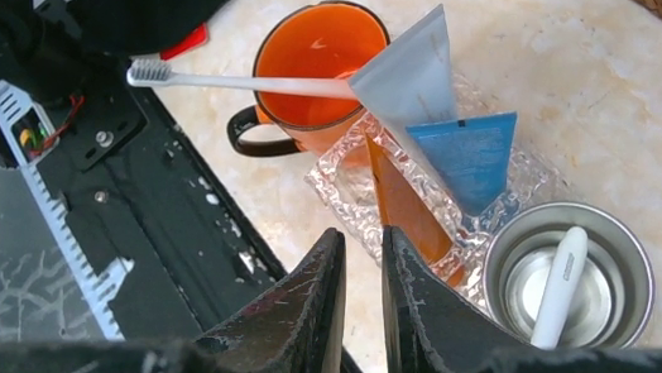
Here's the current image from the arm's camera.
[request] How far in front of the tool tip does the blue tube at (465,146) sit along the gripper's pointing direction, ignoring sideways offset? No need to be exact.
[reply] About 0.08 m along the axis.
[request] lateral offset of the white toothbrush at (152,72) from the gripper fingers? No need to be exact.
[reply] About 0.12 m to the left.
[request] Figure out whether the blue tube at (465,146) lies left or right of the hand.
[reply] Confirmed: right.
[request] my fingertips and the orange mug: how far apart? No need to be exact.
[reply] Looks like 0.24 m.
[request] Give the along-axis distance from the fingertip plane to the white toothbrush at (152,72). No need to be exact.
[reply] The white toothbrush at (152,72): 0.14 m.
